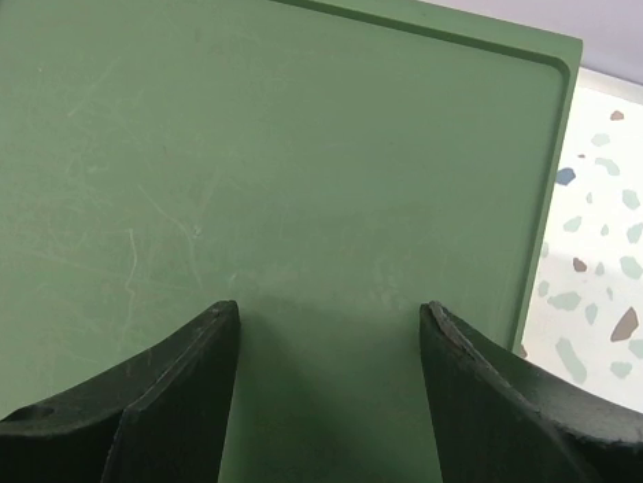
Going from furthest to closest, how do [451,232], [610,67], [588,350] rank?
[610,67] → [588,350] → [451,232]

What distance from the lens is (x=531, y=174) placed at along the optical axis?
158 millimetres

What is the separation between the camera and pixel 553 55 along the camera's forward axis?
163 mm

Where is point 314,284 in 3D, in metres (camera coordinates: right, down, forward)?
(-0.002, 0.012, 0.155)

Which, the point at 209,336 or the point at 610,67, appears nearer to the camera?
the point at 209,336

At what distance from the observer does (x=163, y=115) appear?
171mm

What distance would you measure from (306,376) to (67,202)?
91 mm

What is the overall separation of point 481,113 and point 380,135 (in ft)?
0.104

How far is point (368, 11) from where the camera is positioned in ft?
0.560

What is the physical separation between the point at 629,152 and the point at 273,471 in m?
0.366

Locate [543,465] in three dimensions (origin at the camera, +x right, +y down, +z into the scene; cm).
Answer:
(2.6, 2.7, 6.3)

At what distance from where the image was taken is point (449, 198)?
0.521 feet

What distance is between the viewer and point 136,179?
0.167 meters

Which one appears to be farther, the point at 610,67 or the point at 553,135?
the point at 610,67

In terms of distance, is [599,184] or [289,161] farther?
[599,184]

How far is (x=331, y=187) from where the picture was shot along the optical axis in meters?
0.162

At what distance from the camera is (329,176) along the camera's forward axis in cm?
16.3

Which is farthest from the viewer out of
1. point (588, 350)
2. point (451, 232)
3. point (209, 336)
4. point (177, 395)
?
point (588, 350)

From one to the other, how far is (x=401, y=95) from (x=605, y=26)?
308mm

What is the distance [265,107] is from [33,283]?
88 millimetres

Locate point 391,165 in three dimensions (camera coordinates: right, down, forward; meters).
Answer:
(0.021, -0.023, 0.162)

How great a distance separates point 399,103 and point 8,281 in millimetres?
130

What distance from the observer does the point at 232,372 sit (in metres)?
0.137
